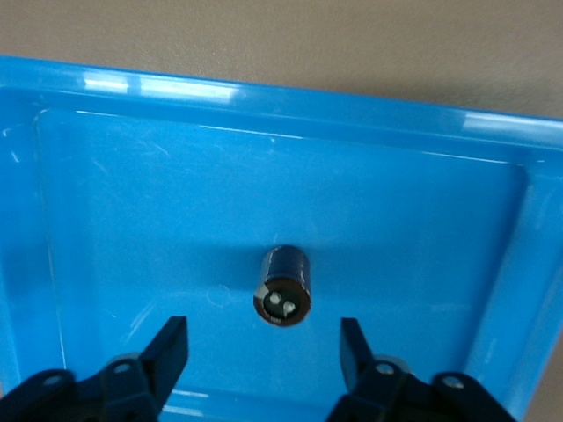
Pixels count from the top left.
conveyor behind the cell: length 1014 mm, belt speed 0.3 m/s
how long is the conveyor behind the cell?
The conveyor is 1014 mm long.

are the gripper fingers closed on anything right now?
No, the fingers are open and not holding anything.

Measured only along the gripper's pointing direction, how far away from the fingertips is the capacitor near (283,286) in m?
I'd say 0.009 meters.

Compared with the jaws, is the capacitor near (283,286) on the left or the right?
I'm going with right.

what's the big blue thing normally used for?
Holding or sorting items

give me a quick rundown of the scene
A shiny blue plastic tray sits on a tan surface, with a single dark cylindrical part with two pale terminals on its end lying inside it. Two black gripper fingers reach in from the bottom edge of the view.

